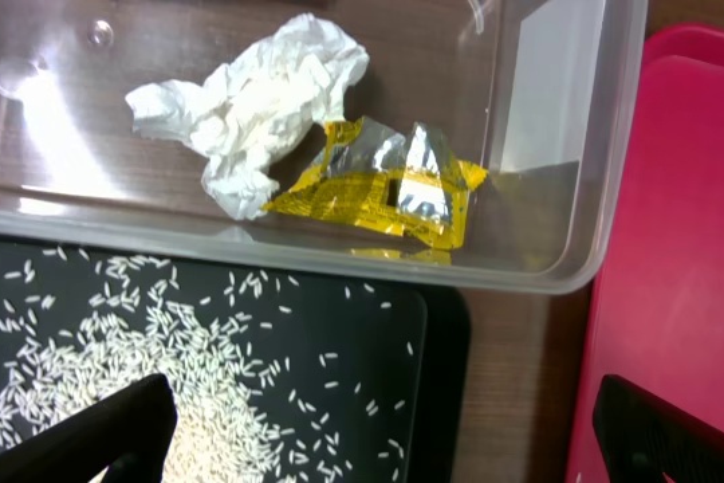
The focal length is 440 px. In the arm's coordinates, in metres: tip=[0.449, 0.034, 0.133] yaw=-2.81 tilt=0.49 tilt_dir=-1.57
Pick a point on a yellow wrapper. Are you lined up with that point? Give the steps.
Yellow wrapper: pixel (389, 183)
Where the gripper would land: (341, 307)
Error right in the image ≈ 0.016 m
Error up in the image ≈ 0.060 m
Image right, in the arm's axes = (cos(yaw), sin(yaw)) = (cos(-2.81), sin(-2.81)) = (-0.946, -0.326)
Image up, in the arm's axes = (-sin(yaw), cos(yaw)) = (0.326, -0.946)
Move = error right · image right + error up · image up = 0.016 · (-0.946, -0.326) + 0.060 · (0.326, -0.946) = (0.004, -0.062) m
New position = tip + move = (0.449, 0.034) + (0.004, -0.062) = (0.453, -0.028) m
Distance to move = √(0.004² + (-0.062)²) = 0.062 m
Lined up (within 0.02 m)? 0.062 ≥ 0.02, so no
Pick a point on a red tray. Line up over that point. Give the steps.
Red tray: pixel (701, 330)
Where the gripper would land: (341, 307)
Error right in the image ≈ 0.232 m
Error up in the image ≈ -0.021 m
Image right, in the arm's axes = (cos(yaw), sin(yaw)) = (cos(-2.81), sin(-2.81)) = (-0.946, -0.326)
Image up, in the arm's axes = (-sin(yaw), cos(yaw)) = (0.326, -0.946)
Move = error right · image right + error up · image up = 0.232 · (-0.946, -0.326) + (-0.021) · (0.326, -0.946) = (-0.226, -0.056) m
New position = tip + move = (0.449, 0.034) + (-0.226, -0.056) = (0.223, -0.022) m
Distance to move = √((-0.226)² + (-0.056)²) = 0.233 m
Lined up before the move (within 0.02 m)? 0.233 ≥ 0.02, so no
